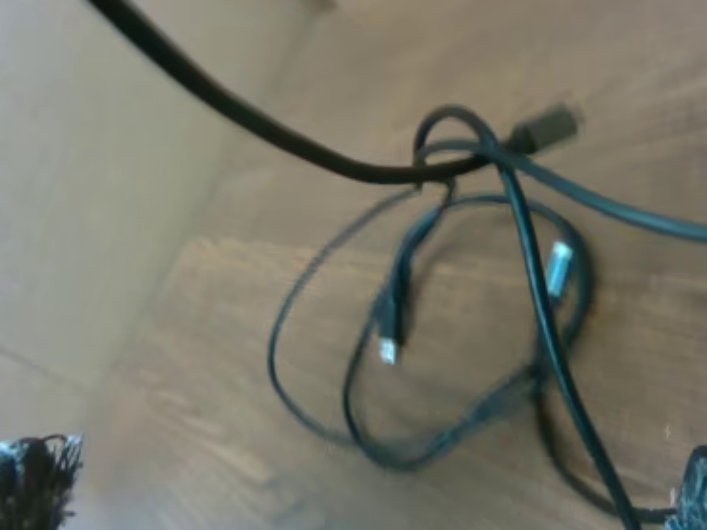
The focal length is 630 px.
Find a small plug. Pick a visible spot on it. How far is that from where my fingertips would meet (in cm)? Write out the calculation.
Where the fingertips would meet: pixel (379, 475), depth ≈ 9.5 cm
Small plug: pixel (546, 127), depth ≈ 37.3 cm
Ahead = object depth - fingertip depth = 37.3 - 9.5 = 27.8 cm
Right of the fingertips ≈ 10.0 cm
Down from the fingertips ≈ -10.6 cm
Straight-line distance = √(ahead² + right² + down²) = √(27.8² + 10.0² + (-10.6)²) = 31.4 cm
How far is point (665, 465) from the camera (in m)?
0.225
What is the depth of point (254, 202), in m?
0.706
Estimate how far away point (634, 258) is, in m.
0.281
